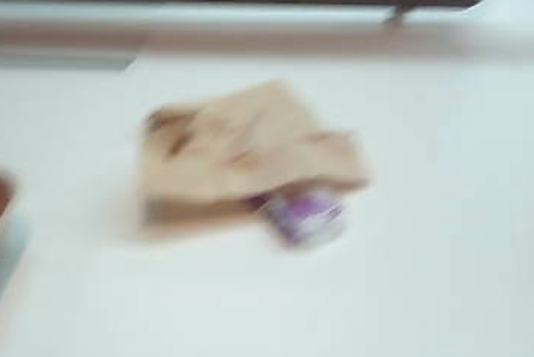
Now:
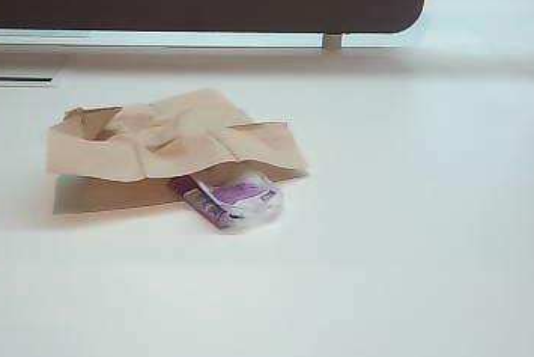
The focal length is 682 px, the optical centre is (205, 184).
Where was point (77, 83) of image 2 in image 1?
[152, 69]
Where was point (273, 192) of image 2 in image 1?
[338, 206]
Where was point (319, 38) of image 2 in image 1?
[387, 11]
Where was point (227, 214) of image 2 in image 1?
[298, 231]
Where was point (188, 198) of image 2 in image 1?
[263, 209]
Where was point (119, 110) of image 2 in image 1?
[197, 114]
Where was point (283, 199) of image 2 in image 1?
[347, 212]
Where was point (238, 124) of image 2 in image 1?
[306, 132]
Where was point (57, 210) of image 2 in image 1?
[147, 220]
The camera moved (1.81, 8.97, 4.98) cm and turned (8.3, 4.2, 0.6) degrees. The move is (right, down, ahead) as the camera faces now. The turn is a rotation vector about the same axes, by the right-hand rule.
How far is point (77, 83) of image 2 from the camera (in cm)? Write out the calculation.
Match in image 1: (152, 69)
Lens distortion: small
Corrected for the turn = (152, 69) rotated by (-8.3, -4.2, -0.6) degrees = (102, 169)
Shift in y = 169 - 83 = 86 px
Pixels from centre = 169 - 184 = -15 px
Depth = (focal length * move down - pixels from centre * move ahead) / shift = (682 * 8.97 - (-15) * 4.98) / 86 = (6117.54 - (-74.7)) / 86 = 6192.24 / 86 = 72.0 cm
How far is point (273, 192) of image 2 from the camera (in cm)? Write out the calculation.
Match in image 1: (338, 206)
Lens distortion: small
Corrected for the turn = (338, 206) rotated by (-8.3, -4.2, -0.6) degrees = (289, 304)
Shift in y = 304 - 192 = 112 px
Pixels from centre = 304 - 184 = 120 px
Depth = (focal length * move down - pixels from centre * move ahead) / shift = (682 * 8.97 - 120 * 4.98) / 112 = (6117.54 - 597.6) / 112 = 5519.94 / 112 = 49.3 cm
